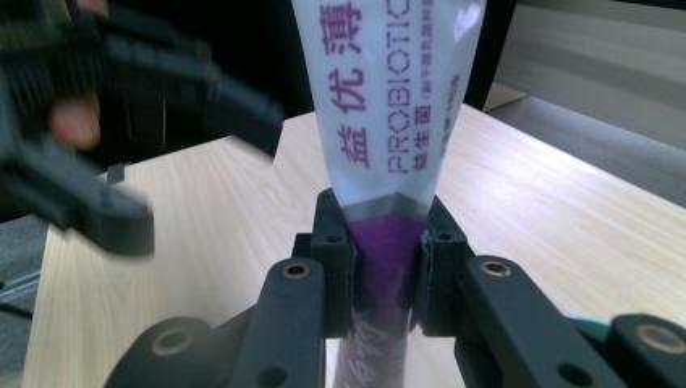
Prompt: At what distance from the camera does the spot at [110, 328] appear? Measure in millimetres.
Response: 295mm.

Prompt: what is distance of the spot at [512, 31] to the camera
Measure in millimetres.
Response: 1459mm.

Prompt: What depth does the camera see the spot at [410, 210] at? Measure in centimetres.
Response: 7.6cm.

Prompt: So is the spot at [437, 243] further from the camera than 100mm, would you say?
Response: No.

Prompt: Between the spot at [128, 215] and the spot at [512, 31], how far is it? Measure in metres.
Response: 1.715m.

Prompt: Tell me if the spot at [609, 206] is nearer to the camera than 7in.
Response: No.

